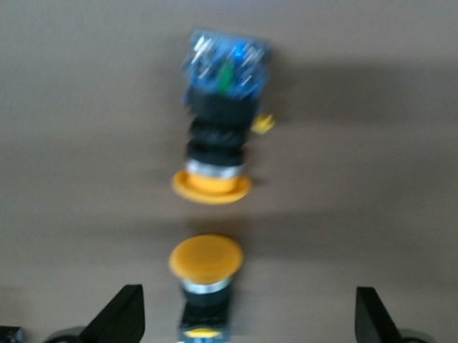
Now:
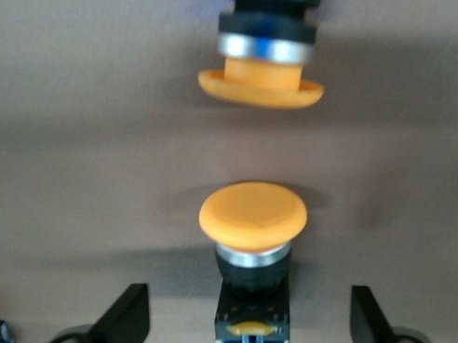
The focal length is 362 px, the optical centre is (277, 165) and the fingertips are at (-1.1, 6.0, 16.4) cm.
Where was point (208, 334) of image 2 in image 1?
[174, 337]
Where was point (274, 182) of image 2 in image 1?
[221, 234]
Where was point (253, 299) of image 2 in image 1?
[204, 314]
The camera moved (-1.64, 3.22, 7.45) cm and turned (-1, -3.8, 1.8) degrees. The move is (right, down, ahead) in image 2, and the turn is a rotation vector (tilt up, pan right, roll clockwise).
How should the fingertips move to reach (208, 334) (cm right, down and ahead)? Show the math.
Match in image 1: (174, 337)
Lens distortion: small
Corrected for the turn = (174, 337) rotated by (1, 3.8, -1.8) degrees = (205, 329)
Disparity in y = 329 − 334 = -5 px, too small to triangulate
Depth ≈ 18.1 cm
Right of the camera ≈ -3.5 cm
Down from the camera ≈ 8.6 cm
From the fingertips = (right, down, depth) − fingertips = (-3.5, 8.6, 18.1) − (-1.1, 6.0, 16.4) = (-2.4, 2.6, 1.7) cm
Is that point where the fingertips would close? no
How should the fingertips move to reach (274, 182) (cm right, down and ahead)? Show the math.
Match in image 1: (221, 234)
Lens distortion: small
Corrected for the turn = (221, 234) rotated by (1, 3.8, -1.8) degrees = (248, 228)
Disparity in y = 228 − 182 = 46 px
Pixels from centre = 228 − 165 = 63 px
Depth = (focal length × move down − pixels from centre × move ahead) / disparity = (362 × 3.22 − 63 × 7.45) / 46 = (1165.64 − 469.35) / 46 = 696.29 / 46 = 15.1 cm
Right of the camera = (x − centre x) × depth / focal length = (274 − 277) × 15.1 / 362 = -0.1 cm
Down from the camera = (y − centre y) × depth / focal length = (182 − 165) × 15.1 / 362 = 0.7 cm
From the fingertips = (right, down, depth) − fingertips = (-0.1, 0.7, 15.1) − (-1.1, 6.0, 16.4) = (1.0, -5.3, -1.3) cm
Is that point where the fingertips would close? no
